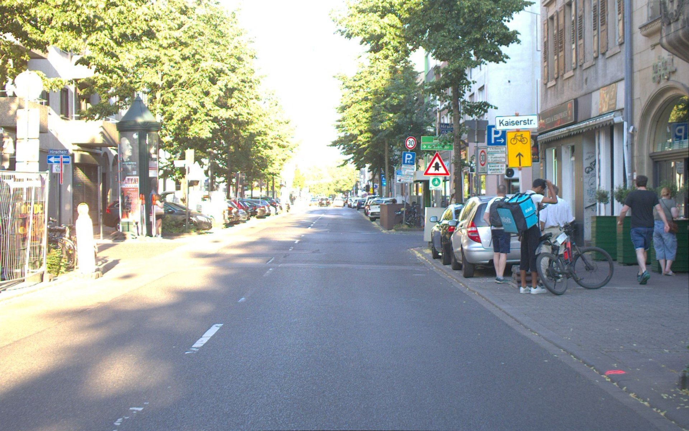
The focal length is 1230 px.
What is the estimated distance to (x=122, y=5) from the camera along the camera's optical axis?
82.2ft

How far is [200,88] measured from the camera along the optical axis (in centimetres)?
5052

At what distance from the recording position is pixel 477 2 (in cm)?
3120

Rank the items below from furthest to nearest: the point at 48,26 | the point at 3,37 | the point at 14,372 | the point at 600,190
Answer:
1. the point at 600,190
2. the point at 48,26
3. the point at 3,37
4. the point at 14,372

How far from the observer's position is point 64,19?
944 inches

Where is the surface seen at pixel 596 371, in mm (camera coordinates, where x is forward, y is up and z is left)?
(11140, -1445, -2303)

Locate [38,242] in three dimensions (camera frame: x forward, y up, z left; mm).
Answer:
(22605, -568, 5574)

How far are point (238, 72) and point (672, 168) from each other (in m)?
24.3

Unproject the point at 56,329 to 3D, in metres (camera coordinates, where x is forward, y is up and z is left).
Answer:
(14.73, -1.41, 3.43)

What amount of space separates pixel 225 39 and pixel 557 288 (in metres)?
33.3

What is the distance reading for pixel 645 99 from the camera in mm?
28394

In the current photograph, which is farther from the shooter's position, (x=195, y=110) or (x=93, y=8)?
(x=195, y=110)

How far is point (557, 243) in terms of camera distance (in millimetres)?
19288

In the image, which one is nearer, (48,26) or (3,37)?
(3,37)

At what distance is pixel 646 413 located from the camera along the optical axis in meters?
8.89

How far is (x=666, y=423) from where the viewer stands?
336 inches

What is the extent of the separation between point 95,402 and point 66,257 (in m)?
16.1

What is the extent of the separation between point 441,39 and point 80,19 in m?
11.8

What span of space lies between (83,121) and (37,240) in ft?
117

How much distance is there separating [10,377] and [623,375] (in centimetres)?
529

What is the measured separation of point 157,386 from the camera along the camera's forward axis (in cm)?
991

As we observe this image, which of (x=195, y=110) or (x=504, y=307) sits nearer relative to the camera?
(x=504, y=307)

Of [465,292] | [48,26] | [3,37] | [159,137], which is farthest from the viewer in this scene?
[159,137]
